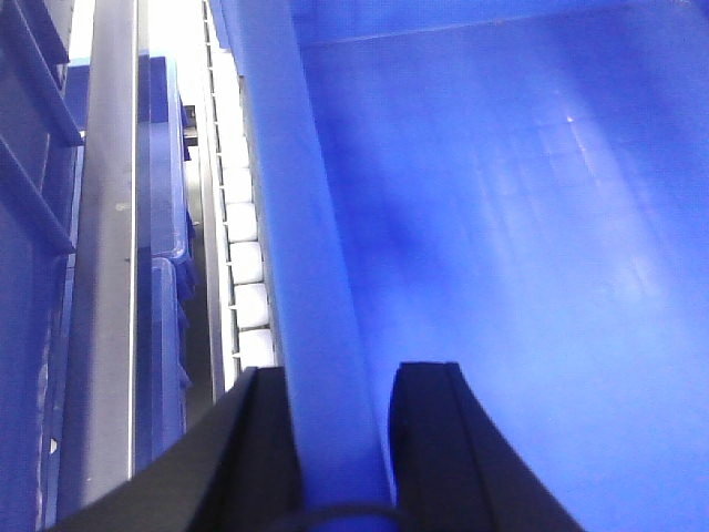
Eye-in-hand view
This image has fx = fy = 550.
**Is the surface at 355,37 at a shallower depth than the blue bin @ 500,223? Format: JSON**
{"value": false}

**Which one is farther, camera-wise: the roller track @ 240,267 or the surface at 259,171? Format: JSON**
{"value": "roller track @ 240,267"}

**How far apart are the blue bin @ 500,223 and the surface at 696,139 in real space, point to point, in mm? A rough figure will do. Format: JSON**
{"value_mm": 141}

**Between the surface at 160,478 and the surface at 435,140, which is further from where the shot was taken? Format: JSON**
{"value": "surface at 435,140"}

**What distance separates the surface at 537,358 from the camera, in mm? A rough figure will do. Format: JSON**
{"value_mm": 273}

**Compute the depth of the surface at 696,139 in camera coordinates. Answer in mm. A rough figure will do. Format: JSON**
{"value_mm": 333}

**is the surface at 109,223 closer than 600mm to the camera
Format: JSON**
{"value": true}

